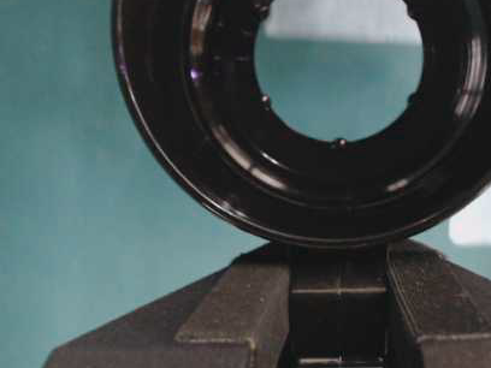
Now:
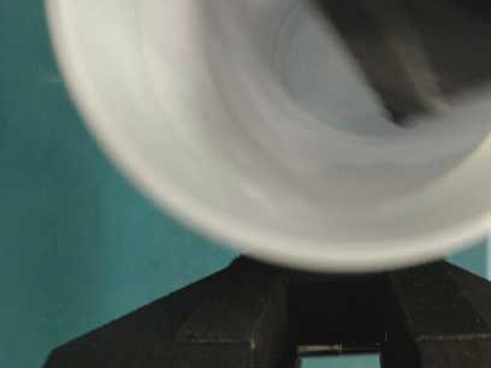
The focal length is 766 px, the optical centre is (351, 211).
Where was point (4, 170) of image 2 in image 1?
out of view
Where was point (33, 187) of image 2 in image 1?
out of view
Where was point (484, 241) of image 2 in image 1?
hidden
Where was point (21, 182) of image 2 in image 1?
out of view
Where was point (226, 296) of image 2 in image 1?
on the gripper
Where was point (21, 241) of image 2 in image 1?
out of view
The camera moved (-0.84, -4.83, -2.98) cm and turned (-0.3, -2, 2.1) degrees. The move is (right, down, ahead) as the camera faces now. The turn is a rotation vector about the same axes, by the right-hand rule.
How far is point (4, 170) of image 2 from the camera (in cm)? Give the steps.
Match in image 1: out of view, so can't triangulate
Depth ≈ 24.7 cm
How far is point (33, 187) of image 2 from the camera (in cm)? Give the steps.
Match in image 1: out of view, so can't triangulate
Depth ≈ 24.6 cm
